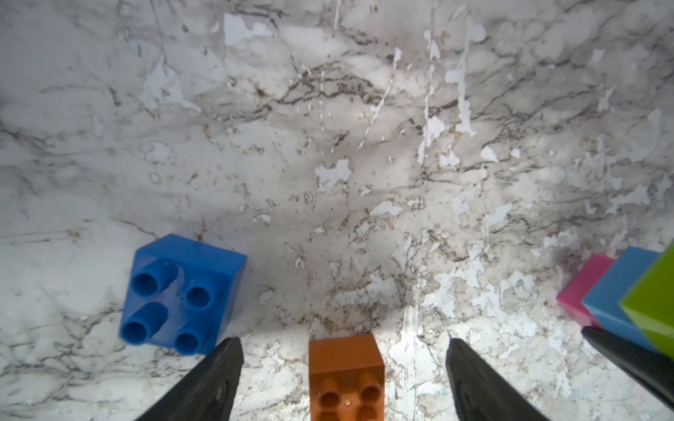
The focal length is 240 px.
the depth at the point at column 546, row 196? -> 0.121 m.
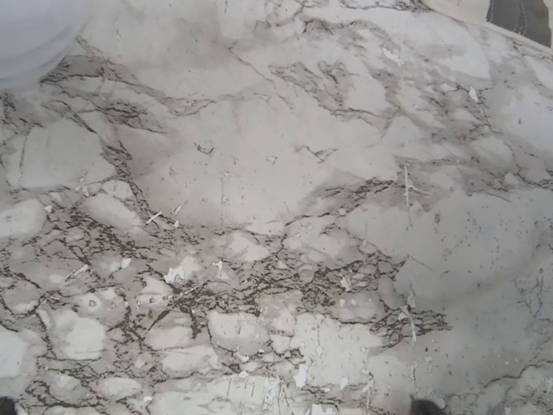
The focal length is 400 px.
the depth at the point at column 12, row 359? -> 0.195 m.
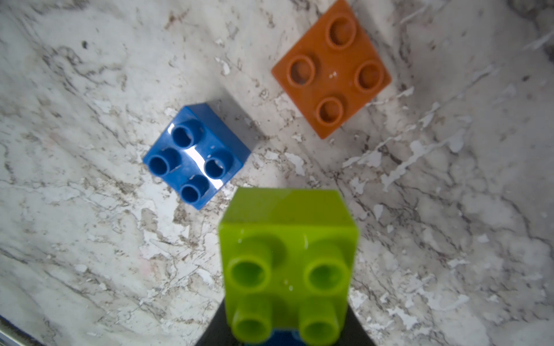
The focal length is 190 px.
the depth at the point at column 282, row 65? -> 0.068 m.
